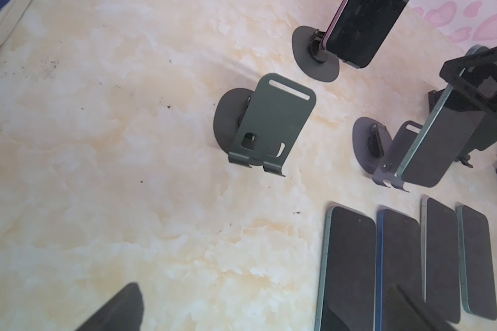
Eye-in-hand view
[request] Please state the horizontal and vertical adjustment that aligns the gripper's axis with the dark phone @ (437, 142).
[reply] Right 198 mm, down 36 mm
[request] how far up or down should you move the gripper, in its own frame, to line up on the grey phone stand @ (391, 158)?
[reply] Down 67 mm
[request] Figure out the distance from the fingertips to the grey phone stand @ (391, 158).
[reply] 284 mm
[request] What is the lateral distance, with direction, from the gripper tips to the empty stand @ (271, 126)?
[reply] Right 11 mm
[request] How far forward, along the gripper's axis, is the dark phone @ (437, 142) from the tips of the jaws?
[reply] 200 mm
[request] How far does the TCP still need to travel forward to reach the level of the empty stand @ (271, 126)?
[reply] 159 mm
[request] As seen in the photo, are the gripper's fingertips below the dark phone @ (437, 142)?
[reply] Yes
